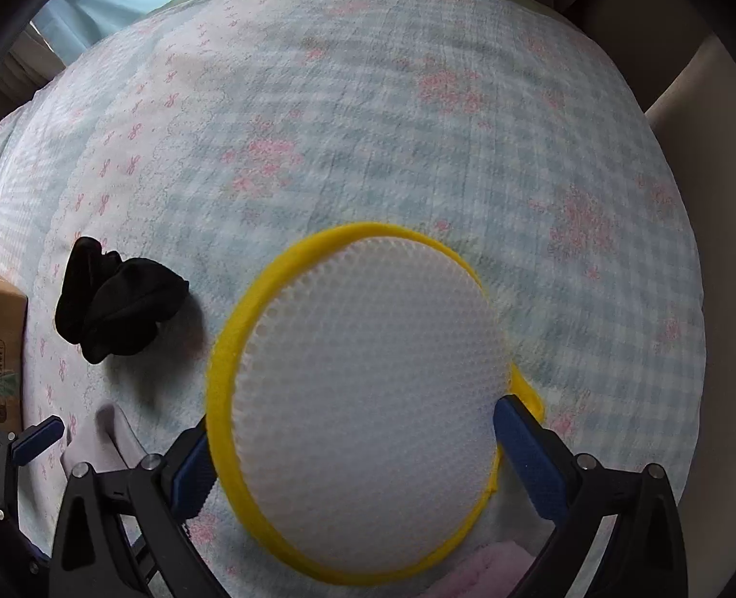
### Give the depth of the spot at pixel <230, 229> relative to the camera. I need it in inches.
About 5.0 in.

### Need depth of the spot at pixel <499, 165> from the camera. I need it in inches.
About 5.1 in.

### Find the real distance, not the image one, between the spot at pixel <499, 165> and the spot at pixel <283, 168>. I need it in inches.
About 4.2 in.

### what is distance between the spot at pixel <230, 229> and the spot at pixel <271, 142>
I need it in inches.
About 2.1 in.

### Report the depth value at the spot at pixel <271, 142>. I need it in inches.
About 5.3 in.

